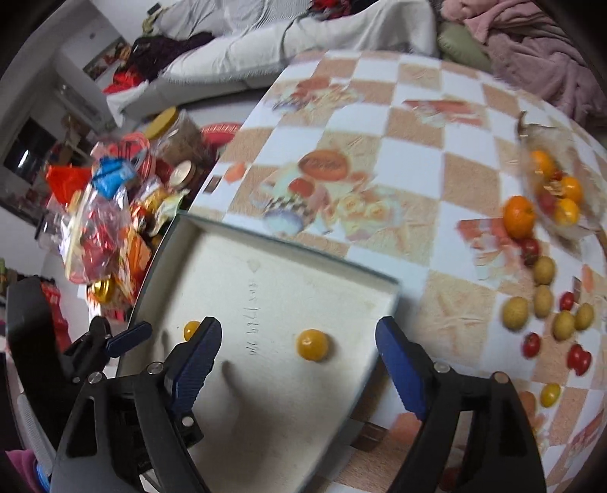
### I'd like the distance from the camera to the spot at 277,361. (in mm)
165 millimeters.

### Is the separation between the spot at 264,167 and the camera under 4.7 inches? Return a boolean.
False

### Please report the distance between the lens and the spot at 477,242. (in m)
0.151 meters.

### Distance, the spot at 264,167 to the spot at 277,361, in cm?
19.4 centimeters.

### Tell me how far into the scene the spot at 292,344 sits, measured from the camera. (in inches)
6.6 inches.

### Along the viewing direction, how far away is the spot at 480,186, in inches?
6.4 inches.

